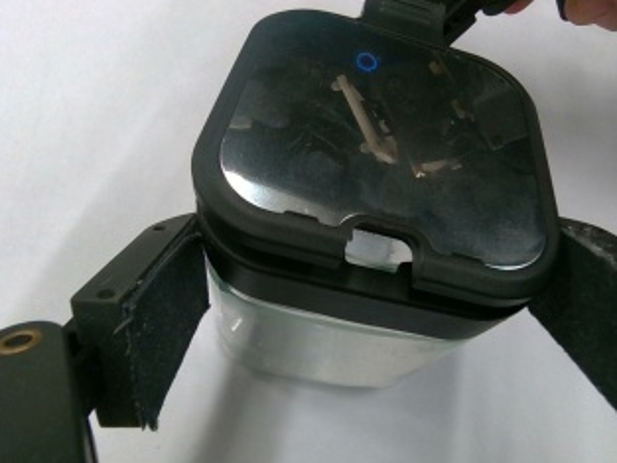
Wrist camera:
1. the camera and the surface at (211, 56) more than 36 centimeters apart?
nope
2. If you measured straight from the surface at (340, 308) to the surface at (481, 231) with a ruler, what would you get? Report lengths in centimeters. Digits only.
3.0
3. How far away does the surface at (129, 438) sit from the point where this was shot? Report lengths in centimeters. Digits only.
13.2
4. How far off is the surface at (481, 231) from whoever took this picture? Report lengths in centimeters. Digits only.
7.7
